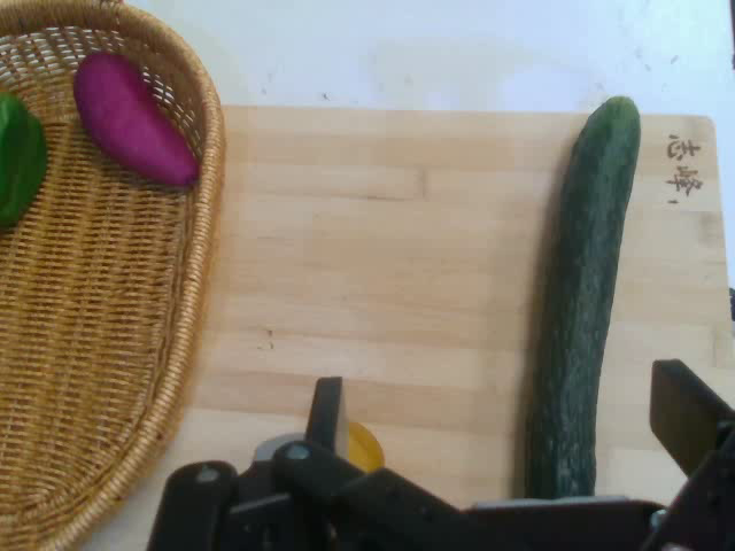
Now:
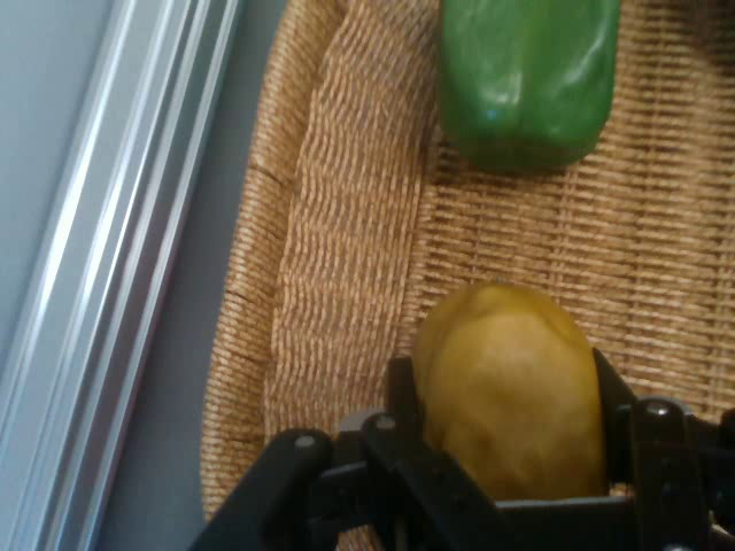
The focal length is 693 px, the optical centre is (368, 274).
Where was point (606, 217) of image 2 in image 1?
[32, 256]
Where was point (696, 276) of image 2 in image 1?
[73, 284]
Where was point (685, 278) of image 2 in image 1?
[68, 286]
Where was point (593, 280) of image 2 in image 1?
[19, 293]
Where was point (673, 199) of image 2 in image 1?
[68, 243]
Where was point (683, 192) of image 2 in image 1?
[74, 239]
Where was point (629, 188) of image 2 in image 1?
[46, 239]
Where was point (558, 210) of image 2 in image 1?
[7, 254]
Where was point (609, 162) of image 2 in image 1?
[38, 225]
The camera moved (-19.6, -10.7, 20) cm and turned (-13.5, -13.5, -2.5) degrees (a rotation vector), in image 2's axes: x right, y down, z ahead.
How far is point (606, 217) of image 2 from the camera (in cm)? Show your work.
Match in image 1: (32, 256)
Lens distortion: small
With the camera's turn undone = (32, 256) rotated by (13.5, 13.5, 2.5) degrees = (213, 85)
Disparity in x = 213 − 606 = -393 px
Pixels from centre = 213 − 368 = -155 px
Depth = (focal length × move right − pixels from centre × move ahead) / disparity = (693 × (-19.6) − (-155) × 20) / (-393) = (-13582.8 − (-3100)) / (-393) = -10482.8 / (-393) = 26.7 cm
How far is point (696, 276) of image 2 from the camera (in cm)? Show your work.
Match in image 1: (73, 284)
Lens distortion: small
With the camera's turn undone = (73, 284) rotated by (13.5, 13.5, 2.5) degrees = (250, 113)
Disparity in x = 250 − 696 = -446 px
Pixels from centre = 250 − 368 = -118 px
Depth = (focal length × move right − pixels from centre × move ahead) / disparity = (693 × (-19.6) − (-118) × 20) / (-446) = (-13582.8 − (-2360)) / (-446) = -11222.8 / (-446) = 25.2 cm
